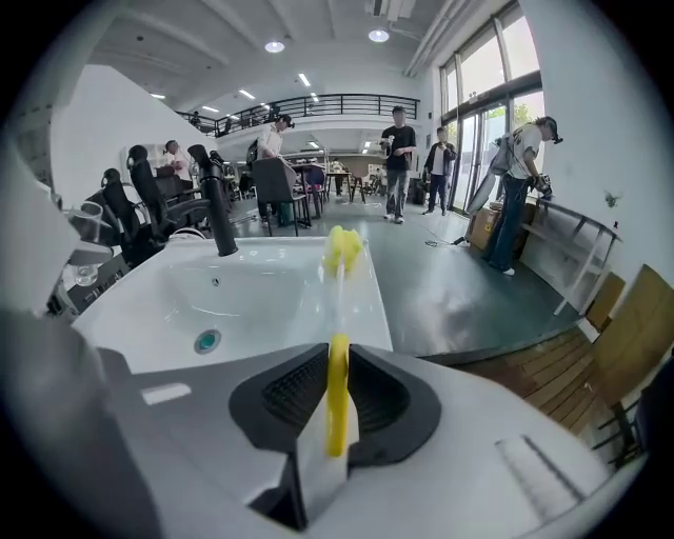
Which has the lower depth value, pixel [221, 299] or pixel [317, 130]?
Answer:
Pixel [221, 299].
Which has the lower depth value, pixel [468, 264] or pixel [335, 213]?
Answer:
Pixel [468, 264].
Which has the lower depth value, pixel [463, 187] or pixel [438, 279]?
Answer:
Pixel [438, 279].
